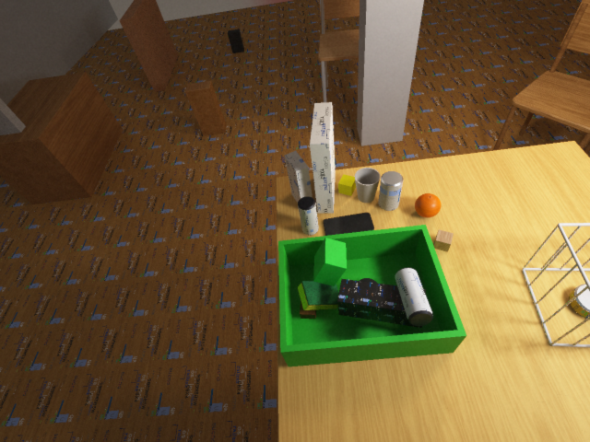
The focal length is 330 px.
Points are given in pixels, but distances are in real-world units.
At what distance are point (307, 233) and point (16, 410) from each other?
1.74m

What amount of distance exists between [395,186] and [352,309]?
15.68 inches

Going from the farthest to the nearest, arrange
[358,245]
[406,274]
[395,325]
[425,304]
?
[358,245], [395,325], [406,274], [425,304]

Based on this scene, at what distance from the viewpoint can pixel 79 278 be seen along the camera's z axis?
2.05 metres

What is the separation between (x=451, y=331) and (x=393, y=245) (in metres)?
0.29

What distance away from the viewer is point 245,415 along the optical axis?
4.825 ft

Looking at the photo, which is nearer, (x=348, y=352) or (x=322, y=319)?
(x=348, y=352)

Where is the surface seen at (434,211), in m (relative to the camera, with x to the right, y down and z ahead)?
(0.421, -0.029, 1.004)

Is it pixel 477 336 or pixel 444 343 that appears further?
pixel 477 336

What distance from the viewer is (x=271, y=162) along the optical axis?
248.6 centimetres

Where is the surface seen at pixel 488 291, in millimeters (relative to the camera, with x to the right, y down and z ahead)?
(511, 186, 880)

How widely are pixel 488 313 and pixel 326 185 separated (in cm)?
54.7

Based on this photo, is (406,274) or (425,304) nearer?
(425,304)

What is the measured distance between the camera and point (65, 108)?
92.04 inches

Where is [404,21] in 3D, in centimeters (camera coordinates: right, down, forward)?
(59.3, -108.4, 180.8)

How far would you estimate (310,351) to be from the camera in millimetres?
738

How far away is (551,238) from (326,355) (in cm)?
73.2

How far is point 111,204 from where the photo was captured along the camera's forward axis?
2.43 metres

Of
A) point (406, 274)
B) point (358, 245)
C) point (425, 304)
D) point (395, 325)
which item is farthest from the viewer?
point (358, 245)

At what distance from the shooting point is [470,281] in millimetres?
904

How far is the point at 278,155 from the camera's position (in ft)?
8.29

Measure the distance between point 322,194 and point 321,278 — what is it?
290 mm

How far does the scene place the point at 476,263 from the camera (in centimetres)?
93.3
